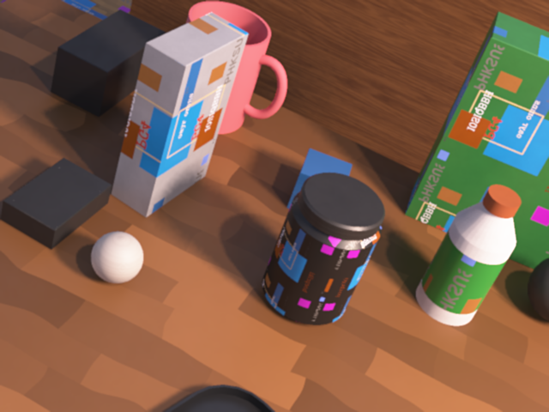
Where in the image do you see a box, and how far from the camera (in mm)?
(102, 63), 936 mm

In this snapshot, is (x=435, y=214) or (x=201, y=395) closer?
(x=201, y=395)

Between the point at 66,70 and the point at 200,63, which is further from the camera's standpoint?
the point at 66,70

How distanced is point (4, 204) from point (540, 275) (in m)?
0.49

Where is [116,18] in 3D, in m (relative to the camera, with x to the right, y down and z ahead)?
(-0.169, -0.201, 1.010)

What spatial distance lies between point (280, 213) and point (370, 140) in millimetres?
530

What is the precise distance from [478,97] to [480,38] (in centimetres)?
42.3

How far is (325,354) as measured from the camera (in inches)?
31.33

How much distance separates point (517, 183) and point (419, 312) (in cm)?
16.8

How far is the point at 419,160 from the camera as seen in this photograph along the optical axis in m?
1.41

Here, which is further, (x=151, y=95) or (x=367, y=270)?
(x=367, y=270)

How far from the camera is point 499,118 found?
892mm

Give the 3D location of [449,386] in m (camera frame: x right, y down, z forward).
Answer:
(0.150, 0.155, 0.809)

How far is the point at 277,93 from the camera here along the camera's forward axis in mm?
972

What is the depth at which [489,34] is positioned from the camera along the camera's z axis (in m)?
0.89

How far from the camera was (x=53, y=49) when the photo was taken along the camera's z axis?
1032mm

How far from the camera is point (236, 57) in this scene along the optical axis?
2.762ft

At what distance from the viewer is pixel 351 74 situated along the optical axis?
1.38m
